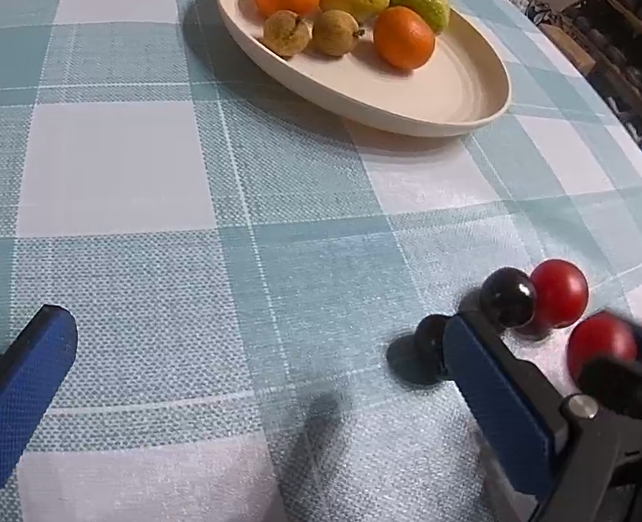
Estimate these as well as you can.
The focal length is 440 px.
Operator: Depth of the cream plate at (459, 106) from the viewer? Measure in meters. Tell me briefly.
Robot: Estimated at 0.258 meters.
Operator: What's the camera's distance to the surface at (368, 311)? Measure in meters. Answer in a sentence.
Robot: I'd say 0.166 meters.
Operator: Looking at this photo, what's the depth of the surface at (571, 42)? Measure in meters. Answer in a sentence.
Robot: The surface at (571, 42) sits about 1.414 meters away.
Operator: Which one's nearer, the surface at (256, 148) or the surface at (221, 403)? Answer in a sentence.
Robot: The nearer one is the surface at (221, 403).
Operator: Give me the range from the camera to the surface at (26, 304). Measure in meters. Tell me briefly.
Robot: 0.122 meters from the camera.
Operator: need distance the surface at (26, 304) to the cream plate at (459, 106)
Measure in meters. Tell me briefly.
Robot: Looks like 0.255 meters.
